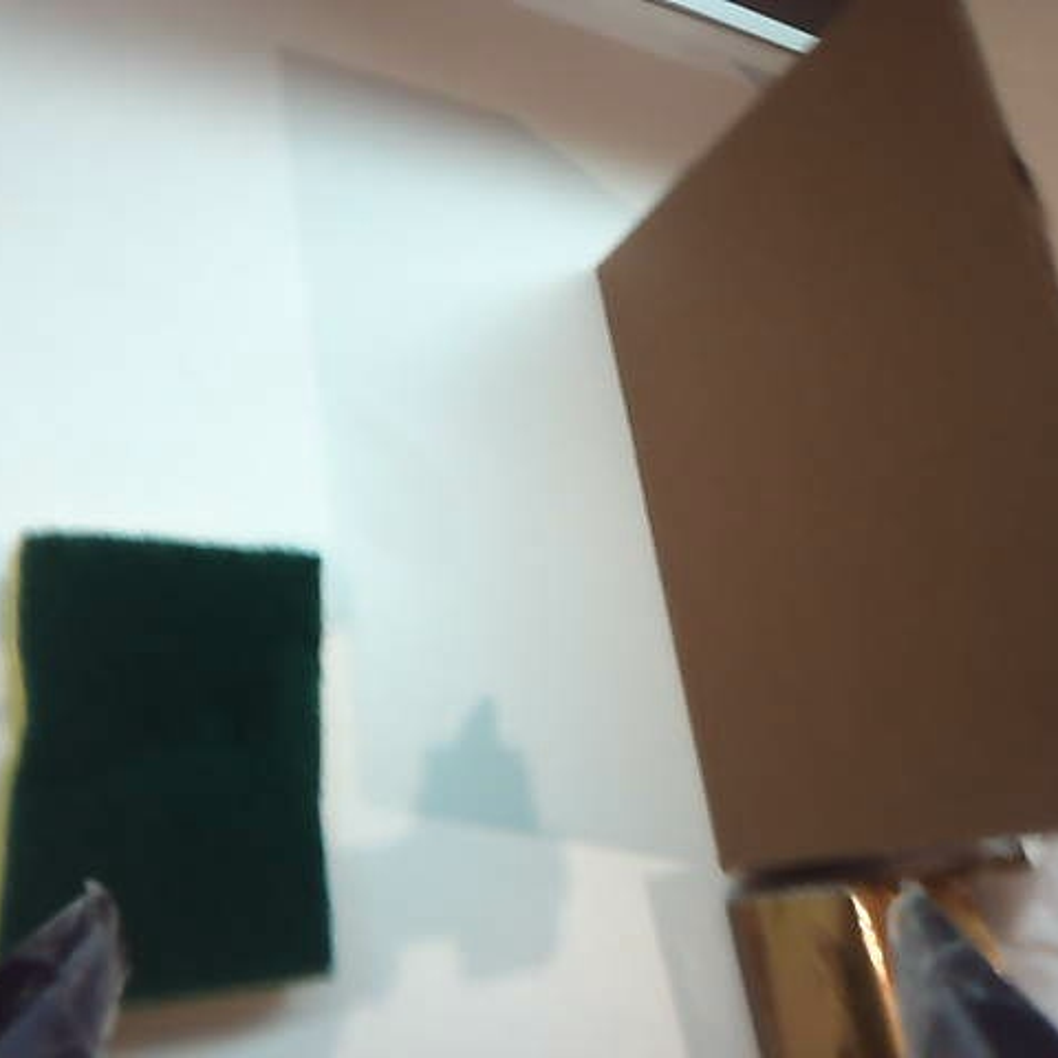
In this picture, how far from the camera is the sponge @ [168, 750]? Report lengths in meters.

About 0.233 m from the camera.

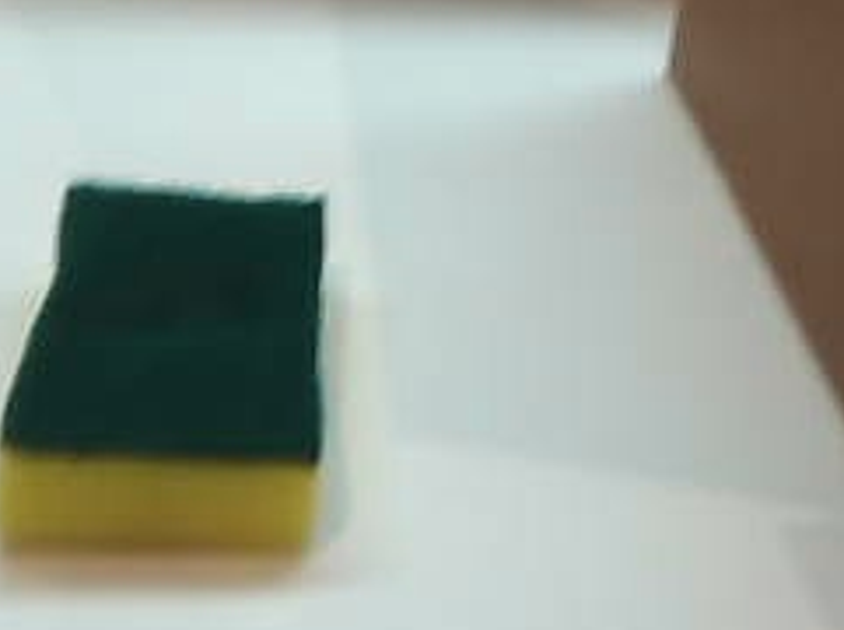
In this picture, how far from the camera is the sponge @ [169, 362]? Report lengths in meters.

About 0.373 m from the camera.

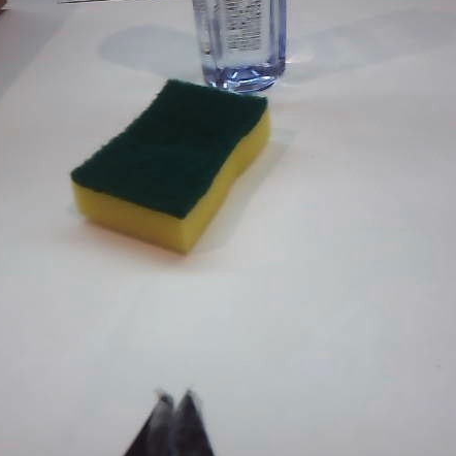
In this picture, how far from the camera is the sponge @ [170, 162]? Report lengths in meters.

About 0.246 m from the camera.

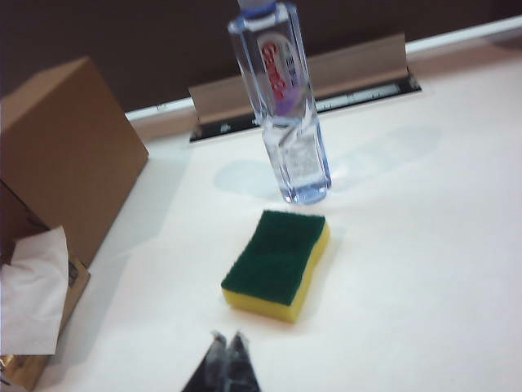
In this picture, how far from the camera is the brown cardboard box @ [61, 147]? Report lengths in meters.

About 0.432 m from the camera.

